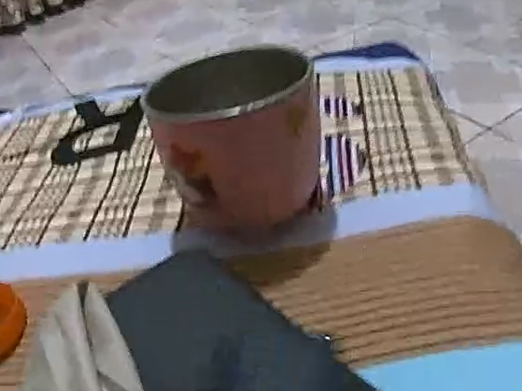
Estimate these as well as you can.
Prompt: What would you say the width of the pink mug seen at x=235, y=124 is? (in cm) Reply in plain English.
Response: The true width of the pink mug seen at x=235, y=124 is 6.9 cm.

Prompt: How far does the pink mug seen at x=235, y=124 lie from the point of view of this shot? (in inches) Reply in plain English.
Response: The camera is separated from the pink mug seen at x=235, y=124 by 8.8 in.

